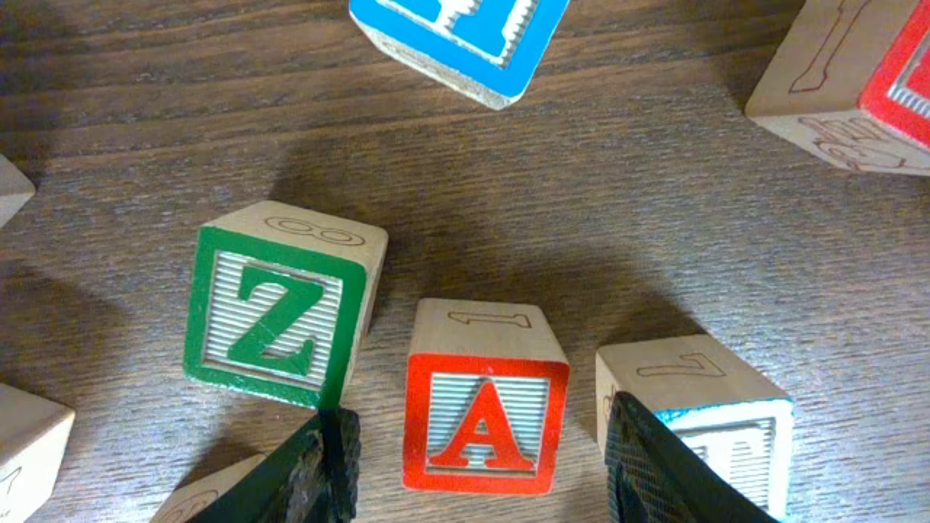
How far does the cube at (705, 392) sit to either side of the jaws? Estimate: 0.050 m to the right.
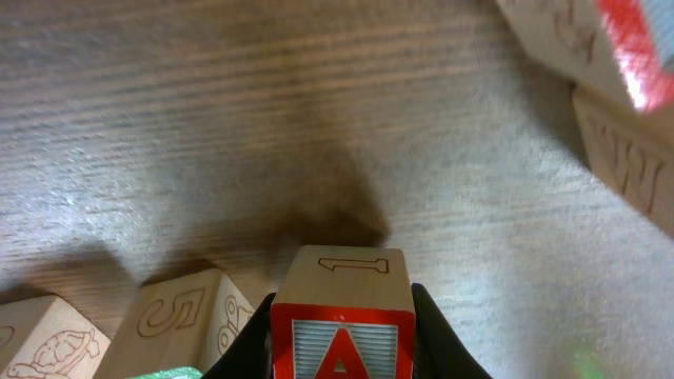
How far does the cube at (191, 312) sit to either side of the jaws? Estimate: 0.040 m to the left.
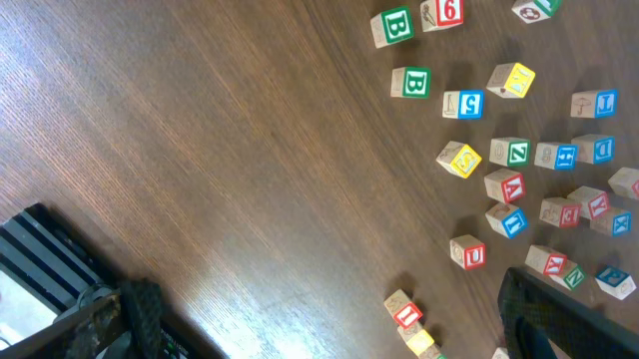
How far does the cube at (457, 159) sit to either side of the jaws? Estimate: 0.158 m to the right.
